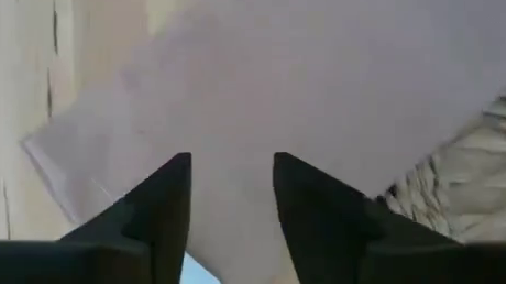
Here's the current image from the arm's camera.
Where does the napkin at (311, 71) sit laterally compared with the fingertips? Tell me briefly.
Roughly 3.9 centimeters to the right for the napkin.
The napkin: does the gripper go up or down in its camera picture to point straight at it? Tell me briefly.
Go up to aim at the napkin.
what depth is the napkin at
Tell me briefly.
Looks like 16.4 centimeters.
